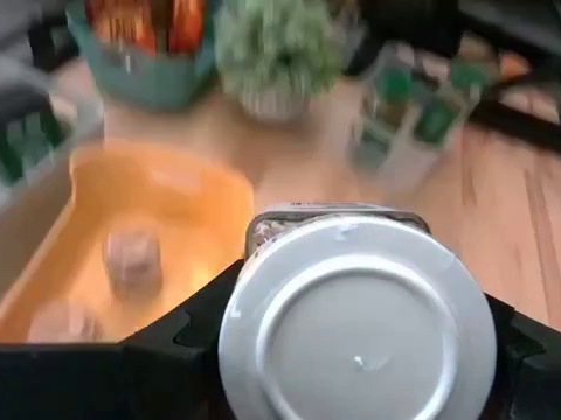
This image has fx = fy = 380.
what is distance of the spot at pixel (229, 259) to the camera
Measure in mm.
about 337 millimetres
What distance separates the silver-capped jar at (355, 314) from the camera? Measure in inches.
about 2.3 inches
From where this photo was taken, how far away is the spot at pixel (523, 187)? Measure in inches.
about 20.0 inches
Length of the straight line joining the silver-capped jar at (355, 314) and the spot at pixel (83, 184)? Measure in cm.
about 29.5 centimetres
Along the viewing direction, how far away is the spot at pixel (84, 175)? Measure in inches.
about 11.7 inches
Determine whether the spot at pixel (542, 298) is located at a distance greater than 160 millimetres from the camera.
yes
